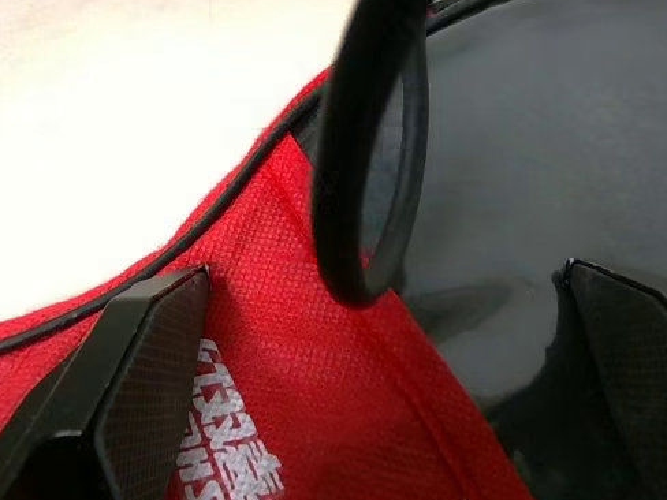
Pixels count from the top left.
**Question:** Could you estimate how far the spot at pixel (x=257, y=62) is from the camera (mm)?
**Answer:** 146 millimetres

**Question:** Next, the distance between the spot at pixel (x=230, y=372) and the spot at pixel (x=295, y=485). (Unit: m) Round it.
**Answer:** 0.02 metres

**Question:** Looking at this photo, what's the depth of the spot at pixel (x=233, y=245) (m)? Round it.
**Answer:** 0.11 metres

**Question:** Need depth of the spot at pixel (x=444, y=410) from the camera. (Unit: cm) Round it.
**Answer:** 9 centimetres

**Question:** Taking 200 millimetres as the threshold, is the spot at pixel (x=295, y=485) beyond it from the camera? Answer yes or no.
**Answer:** No

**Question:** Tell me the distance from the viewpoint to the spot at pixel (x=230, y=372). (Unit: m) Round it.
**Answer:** 0.09 metres

